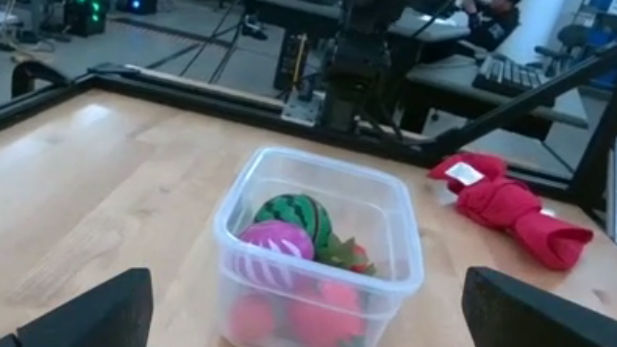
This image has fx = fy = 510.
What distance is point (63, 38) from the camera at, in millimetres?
3576 millimetres
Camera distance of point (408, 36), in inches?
41.2 inches
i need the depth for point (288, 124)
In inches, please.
28.7 inches
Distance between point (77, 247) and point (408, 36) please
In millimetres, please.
842 millimetres
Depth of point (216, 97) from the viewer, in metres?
0.763 metres
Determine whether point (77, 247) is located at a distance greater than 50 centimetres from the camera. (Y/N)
N
